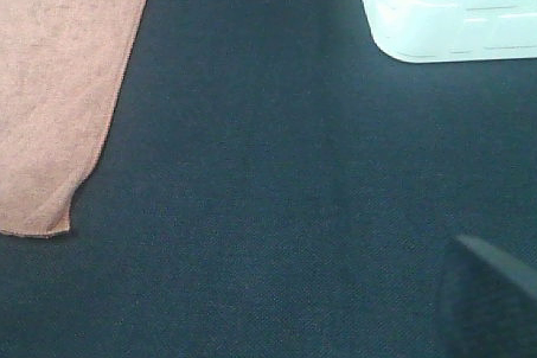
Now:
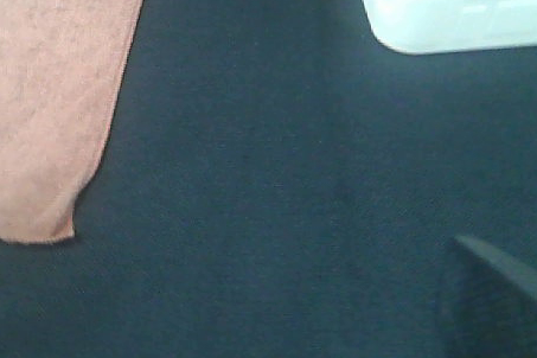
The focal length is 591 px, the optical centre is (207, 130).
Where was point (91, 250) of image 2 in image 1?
[86, 246]
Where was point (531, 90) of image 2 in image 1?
[529, 103]
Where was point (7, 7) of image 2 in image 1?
[11, 3]
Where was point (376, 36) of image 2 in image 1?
[377, 43]
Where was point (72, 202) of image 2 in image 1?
[70, 197]
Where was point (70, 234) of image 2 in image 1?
[66, 228]
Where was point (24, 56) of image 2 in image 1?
[26, 51]
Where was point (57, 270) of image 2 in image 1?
[51, 265]
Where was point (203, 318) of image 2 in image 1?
[195, 317]
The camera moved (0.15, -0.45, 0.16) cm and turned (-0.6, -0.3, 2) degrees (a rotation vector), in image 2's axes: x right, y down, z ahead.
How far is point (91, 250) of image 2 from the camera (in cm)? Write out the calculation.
Match in image 1: (86, 246)
Lens distortion: small
With the camera's turn undone = (86, 246) rotated by (0.6, 0.3, -2) degrees = (93, 244)
Shift in y = 244 - 250 = -6 px, too small to triangulate
Estimated depth ≈ 38.8 cm
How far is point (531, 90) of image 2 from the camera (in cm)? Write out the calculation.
Match in image 1: (529, 103)
Lens distortion: small
With the camera's turn undone = (529, 103) rotated by (0.6, 0.3, -2) degrees = (532, 85)
Shift in y = 85 - 90 = -5 px, too small to triangulate
Estimated depth ≈ 43.7 cm
